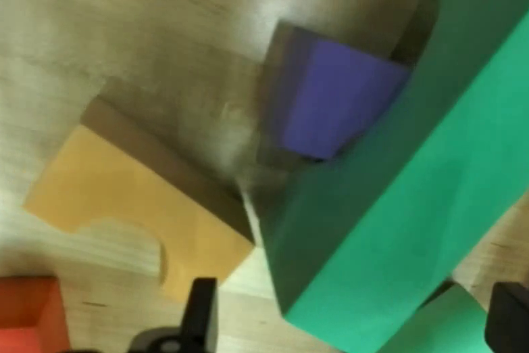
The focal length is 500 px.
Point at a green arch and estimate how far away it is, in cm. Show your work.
Position in the image: (459, 176)
Opposite edges: (408, 83), (525, 192)
Size in the image = √((525 − 408)² + (192 − 83)²) = 160 px
Real size ≈ 4.7 cm
Depth = focal length × real size ÷ size in the image = 500 × 4.7 ÷ 160 = 14.7 cm
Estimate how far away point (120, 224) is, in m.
0.214
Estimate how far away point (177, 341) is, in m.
0.116
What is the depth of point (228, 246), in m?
0.182
